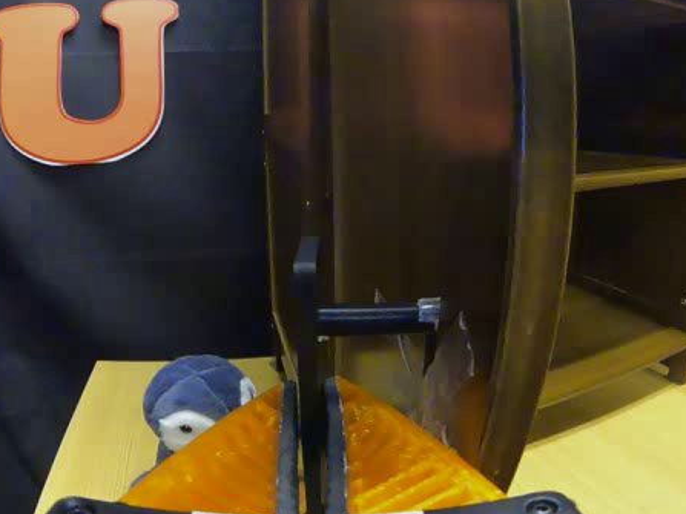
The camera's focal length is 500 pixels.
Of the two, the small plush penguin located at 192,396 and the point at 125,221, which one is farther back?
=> point at 125,221
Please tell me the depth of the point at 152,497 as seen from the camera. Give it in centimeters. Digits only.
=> 8.5
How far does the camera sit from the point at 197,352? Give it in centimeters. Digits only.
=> 82.4
